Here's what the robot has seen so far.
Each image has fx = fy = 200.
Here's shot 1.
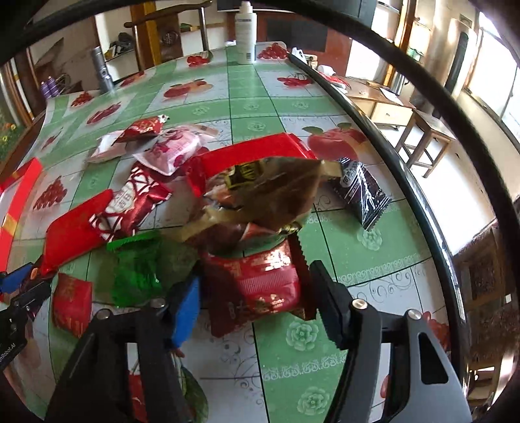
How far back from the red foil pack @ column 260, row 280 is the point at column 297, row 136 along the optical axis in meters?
0.106 meters.
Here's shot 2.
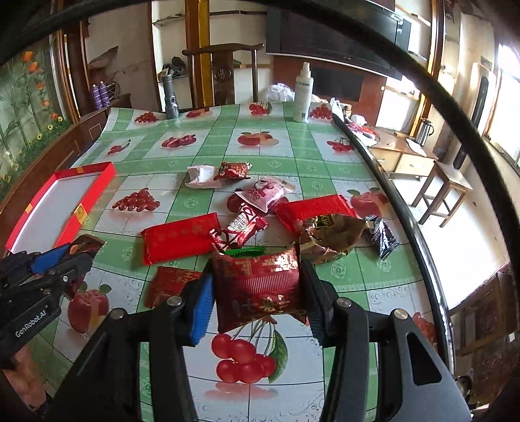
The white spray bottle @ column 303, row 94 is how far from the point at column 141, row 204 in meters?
0.455 meters.
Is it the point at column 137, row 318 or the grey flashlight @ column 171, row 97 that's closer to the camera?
The point at column 137, row 318.
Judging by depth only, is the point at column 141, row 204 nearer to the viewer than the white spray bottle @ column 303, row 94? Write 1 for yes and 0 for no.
1
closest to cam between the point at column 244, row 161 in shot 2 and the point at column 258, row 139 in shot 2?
The point at column 244, row 161 in shot 2.
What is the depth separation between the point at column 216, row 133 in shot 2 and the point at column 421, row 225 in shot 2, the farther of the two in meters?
0.765 meters.
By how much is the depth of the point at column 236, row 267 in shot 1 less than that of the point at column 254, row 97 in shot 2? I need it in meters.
0.925 meters.
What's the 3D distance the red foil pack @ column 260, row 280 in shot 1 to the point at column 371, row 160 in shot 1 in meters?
0.172 meters.
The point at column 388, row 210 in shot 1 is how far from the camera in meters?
0.147 meters.
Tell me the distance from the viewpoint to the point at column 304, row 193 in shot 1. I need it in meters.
0.092 meters.
